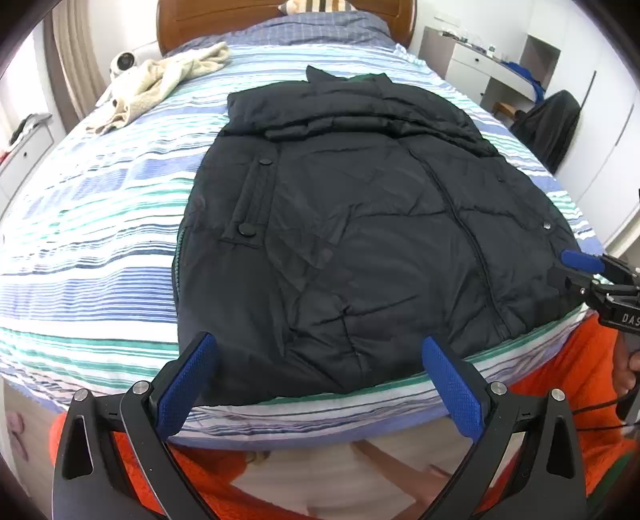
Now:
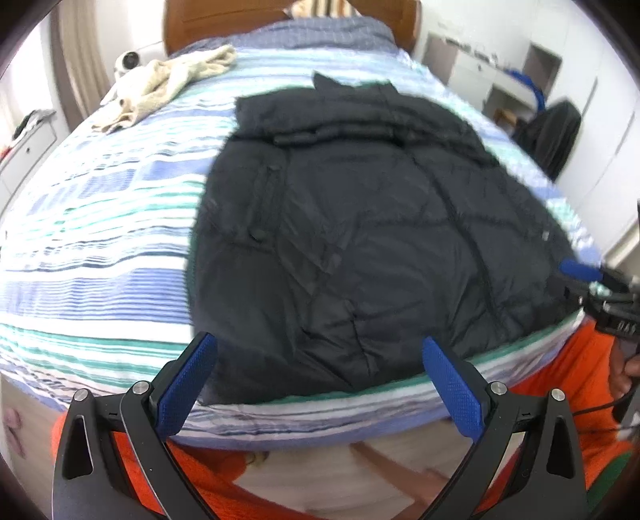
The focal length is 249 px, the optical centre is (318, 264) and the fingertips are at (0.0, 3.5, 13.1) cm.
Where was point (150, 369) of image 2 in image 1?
[139, 369]
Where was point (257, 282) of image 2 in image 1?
[244, 279]
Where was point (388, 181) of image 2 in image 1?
[381, 173]
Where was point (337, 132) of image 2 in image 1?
[330, 124]
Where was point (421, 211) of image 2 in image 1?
[416, 202]
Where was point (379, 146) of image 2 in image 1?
[373, 137]
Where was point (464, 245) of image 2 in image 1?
[461, 237]
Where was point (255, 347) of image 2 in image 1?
[240, 346]
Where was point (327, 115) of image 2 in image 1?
[319, 107]
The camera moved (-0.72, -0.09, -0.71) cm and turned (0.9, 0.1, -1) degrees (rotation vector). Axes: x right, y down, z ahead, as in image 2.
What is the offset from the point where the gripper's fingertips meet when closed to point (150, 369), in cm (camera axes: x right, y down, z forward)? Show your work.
Match in image 1: (139, 369)
Lens distortion: too large to triangulate
Depth by eye ≈ 13.6 cm
Right of the camera ≈ -12.1 cm
Down from the camera ≈ 7.5 cm
Offset = (right, down, depth) − fingertips = (-12.1, 7.5, 13.6) − (0.0, 3.5, 13.1) = (-12.1, 4.0, 0.5) cm
If I closed now, would that point be between the fingertips? no
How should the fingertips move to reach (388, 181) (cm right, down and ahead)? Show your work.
Match in image 1: (381, 173)
Lens distortion: small
Without the rotation = (381, 173) rotated by (-0.9, -0.1, 1) degrees = (382, 179)
Parallax in x = 382 − 388 = -6 px, too small to triangulate
Depth by eye ≈ 22.4 cm
Right of the camera ≈ 6.7 cm
Down from the camera ≈ -8.0 cm
Offset = (right, down, depth) − fingertips = (6.7, -8.0, 22.4) − (0.0, 3.5, 13.1) = (6.7, -11.5, 9.3) cm
If I closed now, would that point be between the fingertips? no
